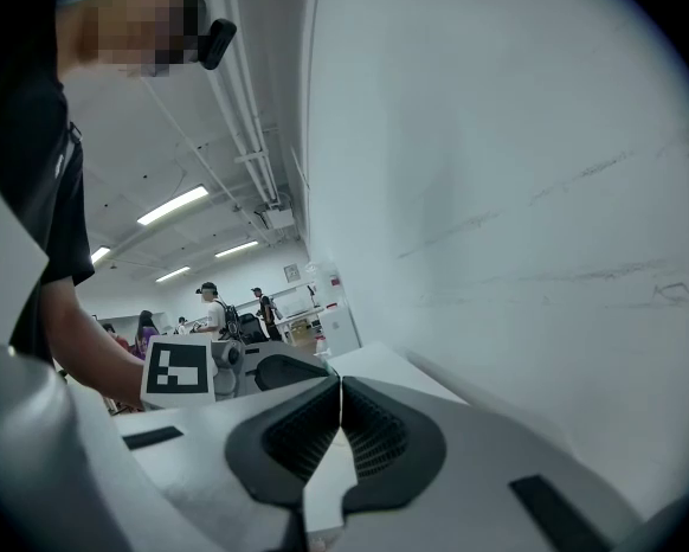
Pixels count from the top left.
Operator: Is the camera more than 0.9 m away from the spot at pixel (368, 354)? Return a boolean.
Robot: False
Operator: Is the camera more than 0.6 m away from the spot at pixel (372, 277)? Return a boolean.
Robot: True
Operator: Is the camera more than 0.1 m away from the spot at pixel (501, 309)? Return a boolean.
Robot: True
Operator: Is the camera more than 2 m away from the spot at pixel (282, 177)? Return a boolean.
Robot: True
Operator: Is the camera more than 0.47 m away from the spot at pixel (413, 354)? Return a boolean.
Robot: True
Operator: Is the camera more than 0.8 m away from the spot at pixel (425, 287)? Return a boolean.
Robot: False
